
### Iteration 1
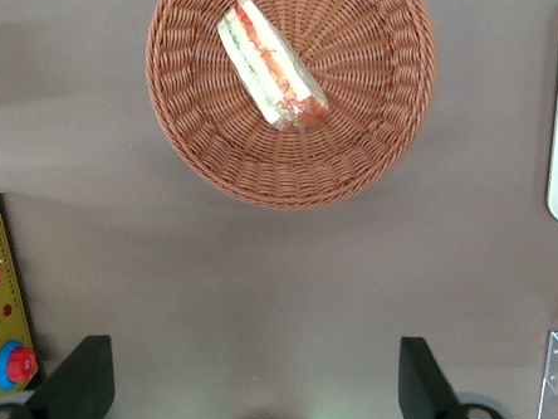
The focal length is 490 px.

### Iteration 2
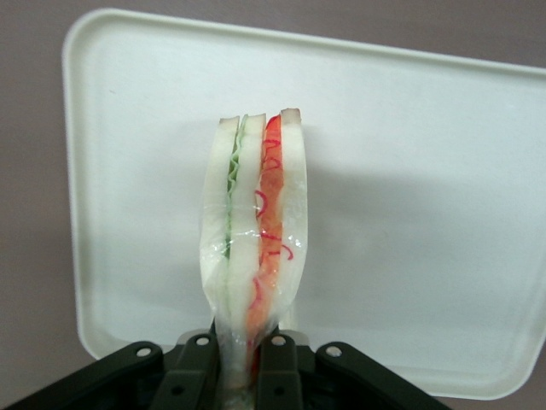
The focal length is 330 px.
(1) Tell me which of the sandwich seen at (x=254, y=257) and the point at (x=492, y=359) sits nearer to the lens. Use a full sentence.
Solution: Depth-wise, of the sandwich seen at (x=254, y=257) and the point at (x=492, y=359), the nearer is the sandwich seen at (x=254, y=257).
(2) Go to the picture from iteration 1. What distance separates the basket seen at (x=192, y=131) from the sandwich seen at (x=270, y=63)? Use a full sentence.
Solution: The basket seen at (x=192, y=131) and the sandwich seen at (x=270, y=63) sit about 135 mm from each other.
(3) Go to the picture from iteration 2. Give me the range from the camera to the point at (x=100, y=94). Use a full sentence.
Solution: The range from the camera to the point at (x=100, y=94) is 223 mm.
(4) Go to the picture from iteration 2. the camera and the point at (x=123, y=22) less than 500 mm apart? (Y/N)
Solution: Y.
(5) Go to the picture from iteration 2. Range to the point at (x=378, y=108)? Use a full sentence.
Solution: The distance between the lens and the point at (x=378, y=108) is 227 mm.
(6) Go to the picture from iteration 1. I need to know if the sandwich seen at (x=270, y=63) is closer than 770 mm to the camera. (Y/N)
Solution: Y.
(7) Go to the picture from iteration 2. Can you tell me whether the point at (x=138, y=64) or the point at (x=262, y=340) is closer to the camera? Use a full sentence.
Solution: Comparing how far the point at (x=138, y=64) and the point at (x=262, y=340) are from the camera, the nearer is the point at (x=262, y=340).
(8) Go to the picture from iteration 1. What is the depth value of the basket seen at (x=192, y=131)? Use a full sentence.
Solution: In camera coordinates, the basket seen at (x=192, y=131) has a depth of 532 mm.
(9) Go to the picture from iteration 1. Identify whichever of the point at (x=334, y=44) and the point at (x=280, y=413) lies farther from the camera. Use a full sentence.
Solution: Between the point at (x=334, y=44) and the point at (x=280, y=413), the one lying at greater depth is the point at (x=280, y=413).
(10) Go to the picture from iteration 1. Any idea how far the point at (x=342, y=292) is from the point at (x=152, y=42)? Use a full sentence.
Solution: The point at (x=152, y=42) lies at a distance from the point at (x=342, y=292) of about 376 mm.
